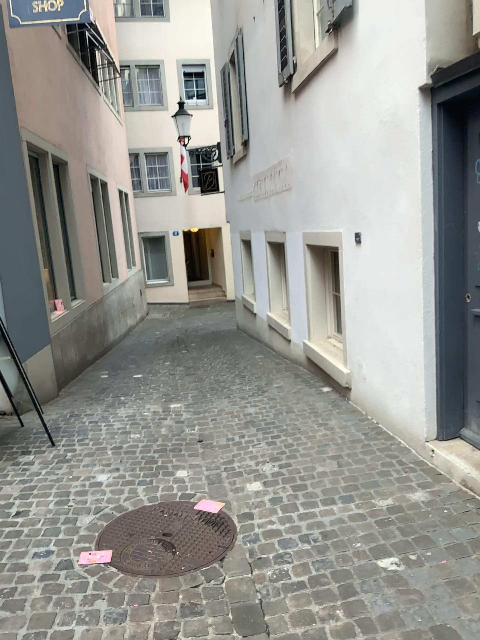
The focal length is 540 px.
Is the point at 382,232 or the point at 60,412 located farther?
the point at 60,412

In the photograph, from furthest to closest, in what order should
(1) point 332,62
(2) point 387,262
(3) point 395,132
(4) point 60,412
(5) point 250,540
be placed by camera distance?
(4) point 60,412 > (1) point 332,62 > (2) point 387,262 > (3) point 395,132 > (5) point 250,540

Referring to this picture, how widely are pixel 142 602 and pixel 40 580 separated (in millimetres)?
511

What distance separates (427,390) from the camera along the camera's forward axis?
3209 millimetres

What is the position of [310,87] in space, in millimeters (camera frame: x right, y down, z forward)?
(656, -2079, 4941)

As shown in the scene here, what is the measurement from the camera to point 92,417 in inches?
182

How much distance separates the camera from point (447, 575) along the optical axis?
7.28 feet

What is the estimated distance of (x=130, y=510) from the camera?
298cm

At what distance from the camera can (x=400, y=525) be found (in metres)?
2.61

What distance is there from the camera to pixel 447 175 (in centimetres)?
300

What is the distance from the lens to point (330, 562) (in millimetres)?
2391

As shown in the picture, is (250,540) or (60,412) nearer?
(250,540)

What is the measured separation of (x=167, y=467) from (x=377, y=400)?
1589 mm

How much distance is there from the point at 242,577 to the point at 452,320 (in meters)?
1.83

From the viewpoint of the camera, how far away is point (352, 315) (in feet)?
14.2

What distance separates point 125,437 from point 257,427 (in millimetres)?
1025

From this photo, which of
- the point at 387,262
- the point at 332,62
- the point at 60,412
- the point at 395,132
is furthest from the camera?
the point at 60,412

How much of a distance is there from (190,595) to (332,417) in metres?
2.19

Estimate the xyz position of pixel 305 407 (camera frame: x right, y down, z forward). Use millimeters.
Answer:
(560, 802, 4543)

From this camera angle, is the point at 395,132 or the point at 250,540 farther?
the point at 395,132

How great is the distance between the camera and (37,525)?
2830 mm

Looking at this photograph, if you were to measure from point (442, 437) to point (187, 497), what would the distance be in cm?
157

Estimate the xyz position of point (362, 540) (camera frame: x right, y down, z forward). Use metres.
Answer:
(0.58, 1.07, 2.53)
